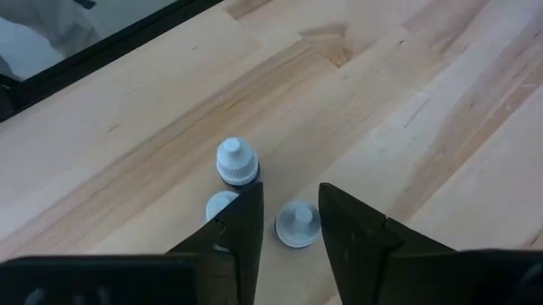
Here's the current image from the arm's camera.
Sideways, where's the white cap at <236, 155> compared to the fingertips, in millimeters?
Taken left-right from the claw, the white cap at <236, 155> is located 23 millimeters left.
